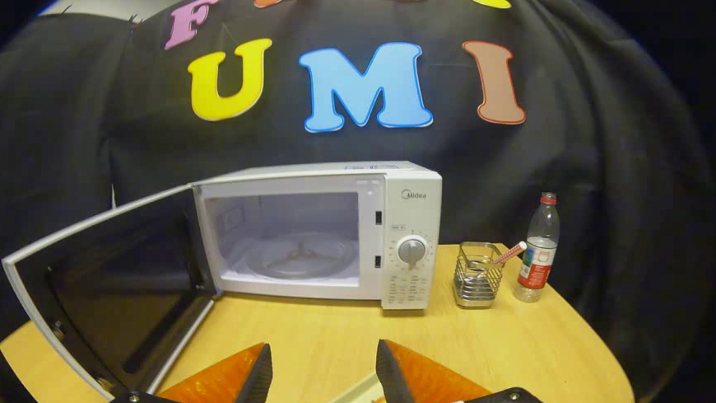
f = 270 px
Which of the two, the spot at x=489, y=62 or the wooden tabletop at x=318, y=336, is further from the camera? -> spot at x=489, y=62
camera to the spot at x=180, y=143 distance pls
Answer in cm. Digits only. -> 74
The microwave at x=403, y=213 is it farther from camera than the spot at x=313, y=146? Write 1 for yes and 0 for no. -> 0
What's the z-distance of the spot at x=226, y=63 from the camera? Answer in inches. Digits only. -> 27
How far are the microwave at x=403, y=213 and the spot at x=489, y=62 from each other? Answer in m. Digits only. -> 0.62
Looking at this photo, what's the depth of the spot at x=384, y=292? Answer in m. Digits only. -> 0.38
